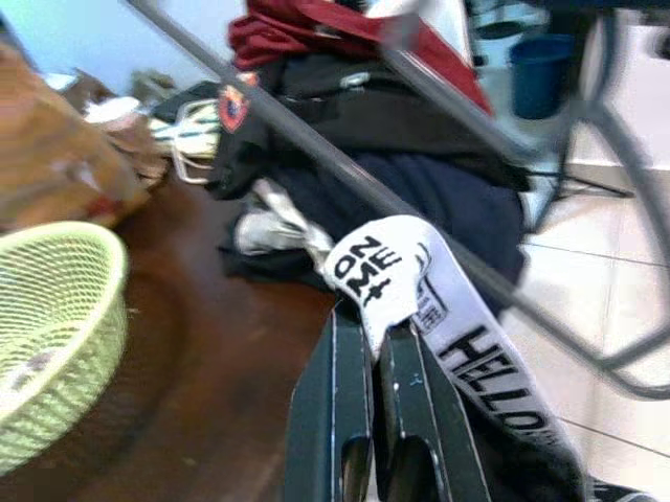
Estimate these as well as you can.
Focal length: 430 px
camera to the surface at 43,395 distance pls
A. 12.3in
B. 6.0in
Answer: A.
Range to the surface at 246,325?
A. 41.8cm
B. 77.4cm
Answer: A.
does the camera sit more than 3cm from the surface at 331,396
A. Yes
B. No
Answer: A.
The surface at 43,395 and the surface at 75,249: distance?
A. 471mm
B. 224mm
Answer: B.
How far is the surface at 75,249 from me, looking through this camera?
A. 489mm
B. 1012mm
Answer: A.
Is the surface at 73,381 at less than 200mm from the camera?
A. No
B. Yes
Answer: A.
